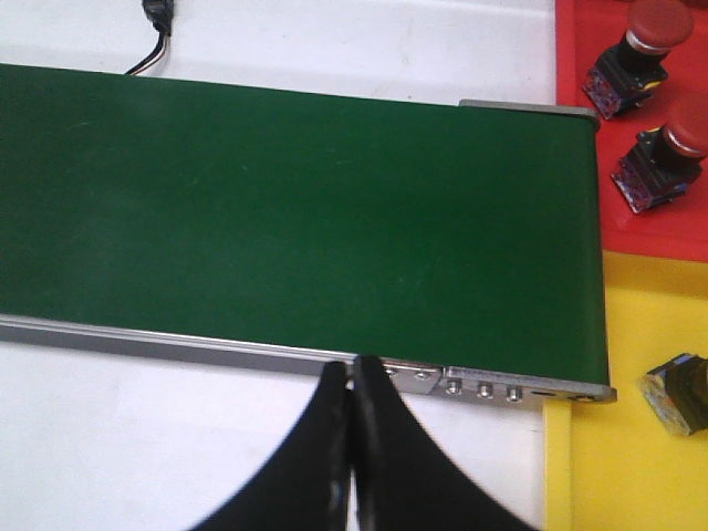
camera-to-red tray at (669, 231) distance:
0.354 m.
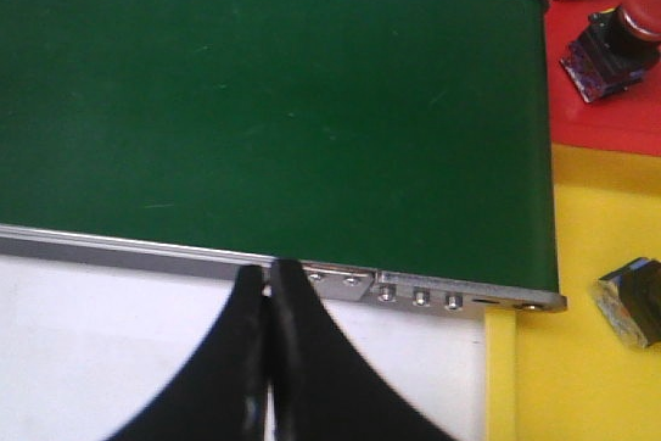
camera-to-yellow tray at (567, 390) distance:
0.296 m.
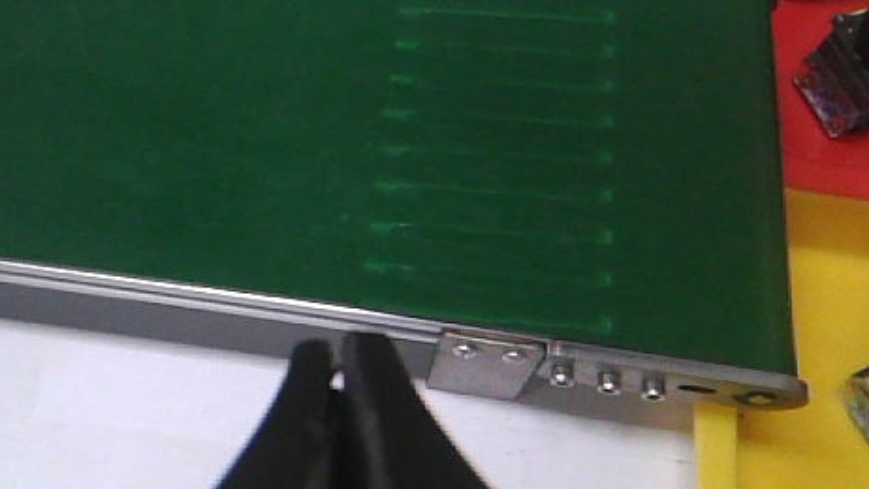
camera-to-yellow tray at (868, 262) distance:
0.372 m.
